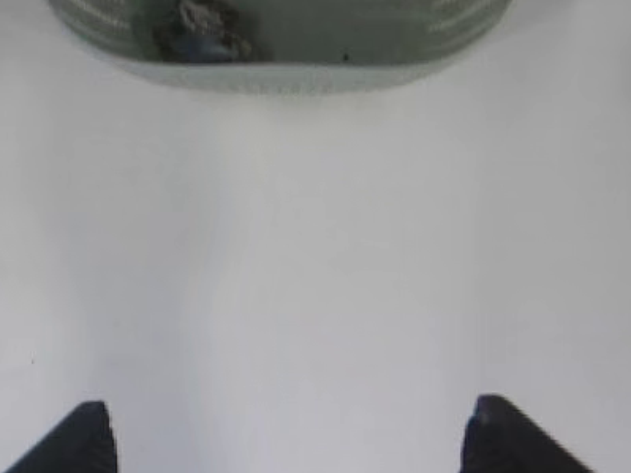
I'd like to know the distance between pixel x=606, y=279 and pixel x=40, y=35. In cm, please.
25.7 centimetres
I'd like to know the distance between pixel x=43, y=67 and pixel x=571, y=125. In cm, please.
22.1 centimetres
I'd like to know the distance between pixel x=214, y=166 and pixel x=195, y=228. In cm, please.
2.7 centimetres
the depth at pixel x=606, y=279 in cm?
33.1 centimetres
